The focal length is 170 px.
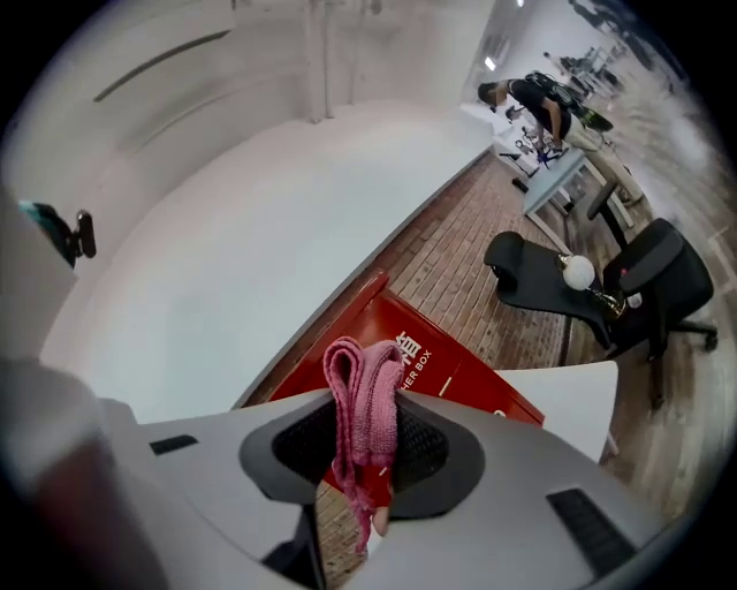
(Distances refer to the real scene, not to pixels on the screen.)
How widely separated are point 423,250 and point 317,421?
3.225 feet

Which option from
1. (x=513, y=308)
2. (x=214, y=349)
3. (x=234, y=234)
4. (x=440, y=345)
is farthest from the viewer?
(x=513, y=308)

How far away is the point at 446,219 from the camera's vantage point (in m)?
1.035

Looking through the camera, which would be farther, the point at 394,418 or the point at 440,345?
the point at 440,345

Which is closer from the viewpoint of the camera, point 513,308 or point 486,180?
point 513,308

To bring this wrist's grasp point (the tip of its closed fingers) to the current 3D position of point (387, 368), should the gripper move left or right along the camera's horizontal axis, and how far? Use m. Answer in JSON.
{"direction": "right", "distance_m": 0.019}

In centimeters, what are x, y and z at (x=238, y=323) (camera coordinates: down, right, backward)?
(7.9, -47.6, -57.2)

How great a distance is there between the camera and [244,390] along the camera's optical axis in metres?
0.501

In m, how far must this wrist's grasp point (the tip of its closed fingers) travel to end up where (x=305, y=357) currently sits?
0.182

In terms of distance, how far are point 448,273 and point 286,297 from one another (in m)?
0.808

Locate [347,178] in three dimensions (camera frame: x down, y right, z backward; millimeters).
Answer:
(-723, -104, -885)

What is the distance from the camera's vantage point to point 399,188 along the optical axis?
89.5cm

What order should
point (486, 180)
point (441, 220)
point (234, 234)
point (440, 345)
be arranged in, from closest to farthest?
1. point (440, 345)
2. point (234, 234)
3. point (441, 220)
4. point (486, 180)

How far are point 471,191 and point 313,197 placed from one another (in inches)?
51.35

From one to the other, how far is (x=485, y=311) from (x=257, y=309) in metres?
1.079

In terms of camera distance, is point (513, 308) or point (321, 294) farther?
point (513, 308)

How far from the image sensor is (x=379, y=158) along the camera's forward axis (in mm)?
995

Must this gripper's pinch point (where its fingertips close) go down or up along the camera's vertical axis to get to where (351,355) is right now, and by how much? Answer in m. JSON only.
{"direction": "up", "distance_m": 0.024}

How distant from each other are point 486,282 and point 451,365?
85.2cm

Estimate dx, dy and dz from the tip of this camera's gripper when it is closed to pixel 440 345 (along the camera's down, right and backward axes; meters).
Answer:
(0.024, 0.142, -0.186)

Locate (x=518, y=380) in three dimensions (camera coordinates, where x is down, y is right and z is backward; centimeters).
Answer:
(24.8, 48.4, -41.5)

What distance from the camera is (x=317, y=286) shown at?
0.650m

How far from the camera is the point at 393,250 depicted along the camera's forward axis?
2.957ft

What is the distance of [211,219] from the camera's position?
0.718 meters

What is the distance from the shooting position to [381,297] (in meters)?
0.309

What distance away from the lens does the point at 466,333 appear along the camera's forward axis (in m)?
0.780

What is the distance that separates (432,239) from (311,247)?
690 millimetres
